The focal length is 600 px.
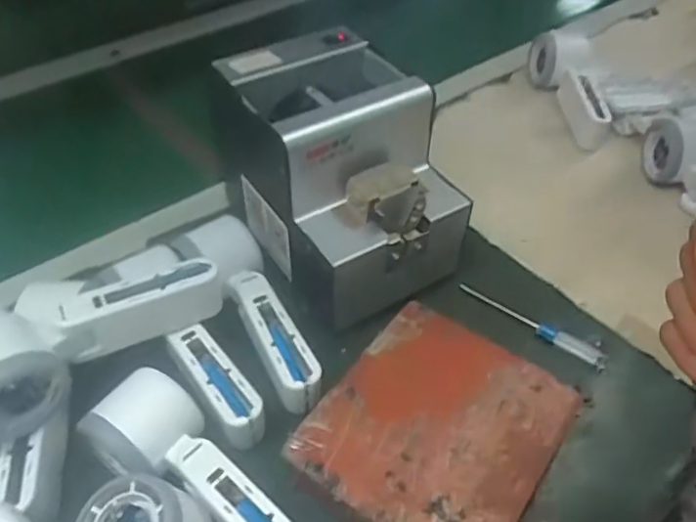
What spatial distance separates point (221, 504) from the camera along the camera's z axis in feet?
1.065

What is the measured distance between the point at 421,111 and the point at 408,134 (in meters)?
0.020

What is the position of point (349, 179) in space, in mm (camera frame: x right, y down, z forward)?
(1, -59, 428)

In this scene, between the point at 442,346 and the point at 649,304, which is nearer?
the point at 442,346

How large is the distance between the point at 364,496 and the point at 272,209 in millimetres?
220

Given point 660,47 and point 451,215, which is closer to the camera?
point 451,215

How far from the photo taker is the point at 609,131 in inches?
25.17

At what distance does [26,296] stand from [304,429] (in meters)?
0.215

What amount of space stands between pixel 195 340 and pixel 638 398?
12.23 inches

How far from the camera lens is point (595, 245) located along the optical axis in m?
0.525

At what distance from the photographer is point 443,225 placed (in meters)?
0.437

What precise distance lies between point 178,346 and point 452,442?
7.44 inches

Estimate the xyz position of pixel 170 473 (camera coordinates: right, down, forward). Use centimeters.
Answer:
(-10.3, 12.4, 34.6)

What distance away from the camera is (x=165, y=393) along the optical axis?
14.44 inches

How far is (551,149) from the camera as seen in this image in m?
0.636

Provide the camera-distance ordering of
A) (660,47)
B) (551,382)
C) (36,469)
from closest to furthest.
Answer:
(36,469) → (551,382) → (660,47)

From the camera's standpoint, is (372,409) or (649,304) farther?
(649,304)

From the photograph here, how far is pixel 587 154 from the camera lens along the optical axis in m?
0.628

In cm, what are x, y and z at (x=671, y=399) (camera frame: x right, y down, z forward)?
(22.4, 9.6, 41.4)

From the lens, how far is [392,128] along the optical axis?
0.439 metres

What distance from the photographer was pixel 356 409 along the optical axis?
36.7 cm

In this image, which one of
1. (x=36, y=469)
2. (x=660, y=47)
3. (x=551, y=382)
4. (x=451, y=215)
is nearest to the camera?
(x=36, y=469)
